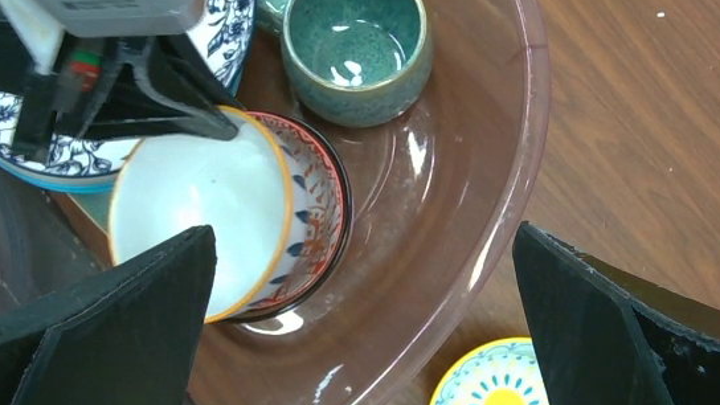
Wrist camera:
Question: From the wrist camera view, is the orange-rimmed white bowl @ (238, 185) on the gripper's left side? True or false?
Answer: True.

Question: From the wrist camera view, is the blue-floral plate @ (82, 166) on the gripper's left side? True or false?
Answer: True.

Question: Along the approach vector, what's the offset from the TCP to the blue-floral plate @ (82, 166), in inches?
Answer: 5.0 inches.

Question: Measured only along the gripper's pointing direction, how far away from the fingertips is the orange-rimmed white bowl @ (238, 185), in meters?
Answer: 0.099 meters.

